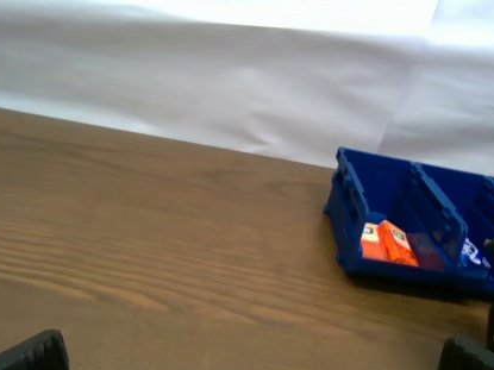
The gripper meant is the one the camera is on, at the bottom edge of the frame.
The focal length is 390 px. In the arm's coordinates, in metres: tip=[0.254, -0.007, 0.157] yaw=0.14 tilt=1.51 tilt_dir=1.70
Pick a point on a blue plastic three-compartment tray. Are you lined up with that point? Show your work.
Blue plastic three-compartment tray: pixel (350, 226)
Going straight down, the gripper lands: below the picture
Error right in the picture ≈ 0.115 m
Error up in the picture ≈ 0.280 m
Picture right, in the arm's axes = (cos(yaw), sin(yaw)) = (cos(0.14), sin(0.14)) = (0.990, 0.140)
Picture up, in the arm's axes = (-sin(yaw), cos(yaw)) = (-0.140, 0.990)
Move = error right · picture right + error up · picture up = 0.115 · (0.990, 0.140) + 0.280 · (-0.140, 0.990) = (0.075, 0.293) m
Goal = tip + move = (0.254, -0.007) + (0.075, 0.293) = (0.329, 0.286) m
Distance to move = √(0.075² + 0.293²) = 0.302 m
Lined up (within 0.02 m)? 0.302 ≥ 0.02, so no
